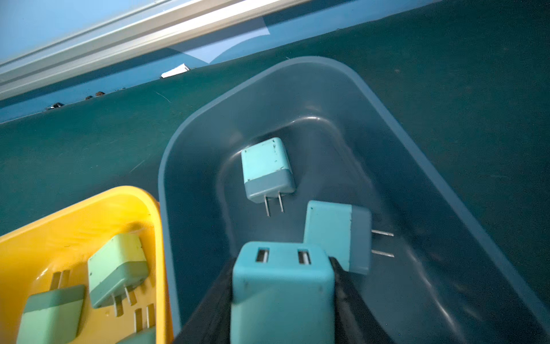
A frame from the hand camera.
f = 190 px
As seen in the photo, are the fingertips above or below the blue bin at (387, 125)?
Below
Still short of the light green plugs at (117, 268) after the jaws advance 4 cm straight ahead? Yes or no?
Yes
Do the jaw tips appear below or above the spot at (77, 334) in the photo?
Above
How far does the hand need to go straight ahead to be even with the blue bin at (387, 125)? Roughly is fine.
0.05 m
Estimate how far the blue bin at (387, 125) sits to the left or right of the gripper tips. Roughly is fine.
0.06 m to the right
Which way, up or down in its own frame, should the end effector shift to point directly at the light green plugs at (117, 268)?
Down
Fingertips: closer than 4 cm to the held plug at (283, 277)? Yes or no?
Yes
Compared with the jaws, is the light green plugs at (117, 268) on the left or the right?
Left
